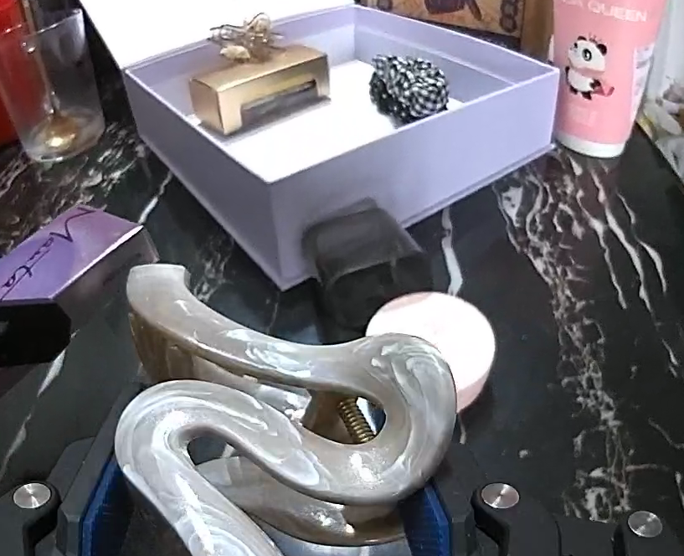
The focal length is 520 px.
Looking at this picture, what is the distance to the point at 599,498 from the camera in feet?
0.527

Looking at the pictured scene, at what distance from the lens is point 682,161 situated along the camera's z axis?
1.596 metres

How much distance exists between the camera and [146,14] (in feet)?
1.207

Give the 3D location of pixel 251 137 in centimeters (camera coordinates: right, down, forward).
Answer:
(-6.3, -10.0, 35.3)

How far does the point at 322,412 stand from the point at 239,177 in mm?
152

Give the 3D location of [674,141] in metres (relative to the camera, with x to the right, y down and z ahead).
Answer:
(1.306, -0.496, 1.646)

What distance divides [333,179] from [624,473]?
174 millimetres

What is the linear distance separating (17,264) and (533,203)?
26.6cm

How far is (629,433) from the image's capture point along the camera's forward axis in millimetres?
179

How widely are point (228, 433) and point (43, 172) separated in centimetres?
35.5

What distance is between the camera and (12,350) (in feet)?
0.381

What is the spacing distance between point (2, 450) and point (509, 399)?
21.2cm

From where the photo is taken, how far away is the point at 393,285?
8.15 inches

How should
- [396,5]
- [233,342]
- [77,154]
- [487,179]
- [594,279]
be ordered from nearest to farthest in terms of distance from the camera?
[233,342], [594,279], [487,179], [77,154], [396,5]

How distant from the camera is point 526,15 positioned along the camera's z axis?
1.159 ft

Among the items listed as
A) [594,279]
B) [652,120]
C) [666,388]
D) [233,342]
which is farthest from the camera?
[652,120]

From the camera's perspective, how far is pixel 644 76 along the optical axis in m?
0.282

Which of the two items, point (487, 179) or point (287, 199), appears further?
point (487, 179)

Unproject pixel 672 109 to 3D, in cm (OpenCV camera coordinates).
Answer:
(138.4, -65.6, 172.0)

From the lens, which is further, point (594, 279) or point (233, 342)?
point (594, 279)

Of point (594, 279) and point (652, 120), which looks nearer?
point (594, 279)

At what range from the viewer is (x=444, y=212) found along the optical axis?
285 mm
